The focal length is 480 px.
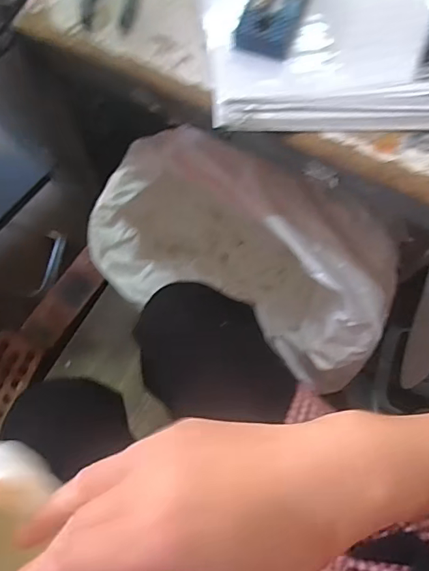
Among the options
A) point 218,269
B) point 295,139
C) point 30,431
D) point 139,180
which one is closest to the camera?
point 295,139

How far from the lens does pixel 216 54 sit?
43.4cm

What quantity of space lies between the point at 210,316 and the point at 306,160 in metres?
0.20

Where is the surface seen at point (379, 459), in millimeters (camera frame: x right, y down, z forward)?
(72, 77, 218)

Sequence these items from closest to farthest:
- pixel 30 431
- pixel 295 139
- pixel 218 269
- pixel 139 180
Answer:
pixel 295 139
pixel 30 431
pixel 139 180
pixel 218 269

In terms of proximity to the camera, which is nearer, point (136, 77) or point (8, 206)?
point (136, 77)

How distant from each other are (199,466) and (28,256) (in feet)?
3.29

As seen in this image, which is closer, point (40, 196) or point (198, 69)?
point (198, 69)

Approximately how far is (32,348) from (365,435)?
2.784 feet

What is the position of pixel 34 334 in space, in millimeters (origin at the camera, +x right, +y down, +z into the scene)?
(-358, 97, 945)

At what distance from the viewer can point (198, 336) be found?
0.53 meters

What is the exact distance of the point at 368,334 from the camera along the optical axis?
0.56 meters

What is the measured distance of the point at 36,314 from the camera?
94.4 centimetres

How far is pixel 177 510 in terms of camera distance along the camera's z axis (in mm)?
191

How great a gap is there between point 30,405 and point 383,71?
0.47 meters

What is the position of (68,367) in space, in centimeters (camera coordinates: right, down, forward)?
(-28.4, 15.9, 92.8)

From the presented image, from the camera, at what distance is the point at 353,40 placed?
447mm

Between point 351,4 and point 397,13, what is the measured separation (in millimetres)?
45

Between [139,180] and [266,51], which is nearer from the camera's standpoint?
[266,51]

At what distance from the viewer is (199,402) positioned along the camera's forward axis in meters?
0.53

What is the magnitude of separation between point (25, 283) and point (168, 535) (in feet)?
3.34

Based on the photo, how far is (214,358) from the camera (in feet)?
1.75

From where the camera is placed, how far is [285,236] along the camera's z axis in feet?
1.73
